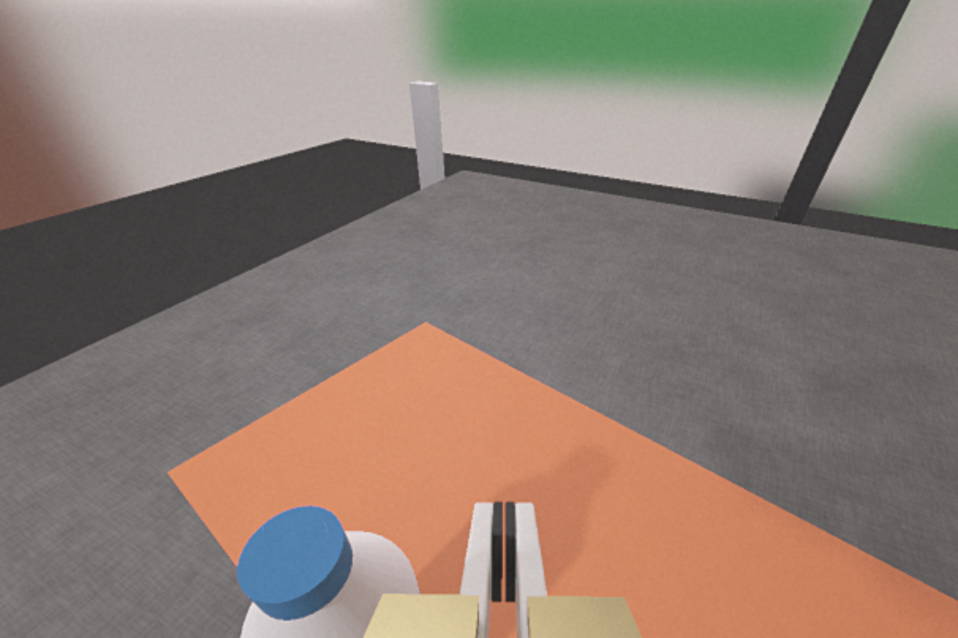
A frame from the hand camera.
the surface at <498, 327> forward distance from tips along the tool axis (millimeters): 401
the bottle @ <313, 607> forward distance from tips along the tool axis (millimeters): 12
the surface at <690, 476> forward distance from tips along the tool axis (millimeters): 227
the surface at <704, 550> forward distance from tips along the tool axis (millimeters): 175
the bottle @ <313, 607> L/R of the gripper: left
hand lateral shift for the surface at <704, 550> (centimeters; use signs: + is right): 14
